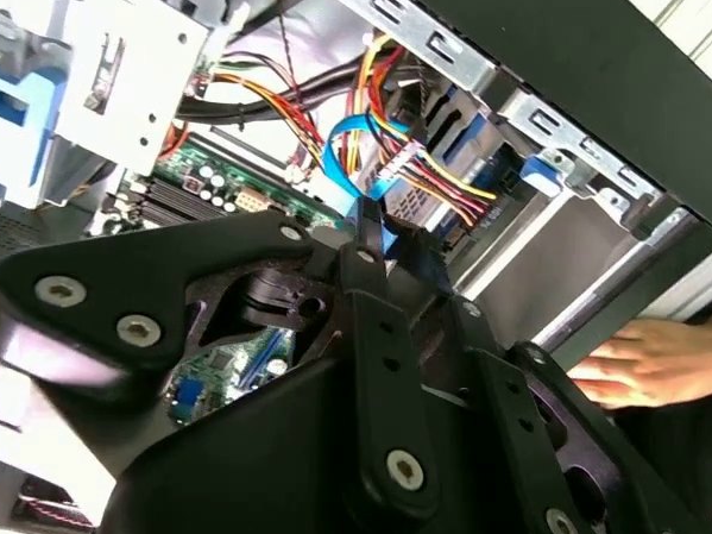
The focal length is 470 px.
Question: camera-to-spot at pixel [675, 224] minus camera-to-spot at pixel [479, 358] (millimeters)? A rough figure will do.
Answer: 101 mm

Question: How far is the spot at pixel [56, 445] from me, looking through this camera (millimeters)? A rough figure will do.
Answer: 67 mm

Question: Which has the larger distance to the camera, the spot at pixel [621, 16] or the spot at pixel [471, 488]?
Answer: the spot at pixel [621, 16]

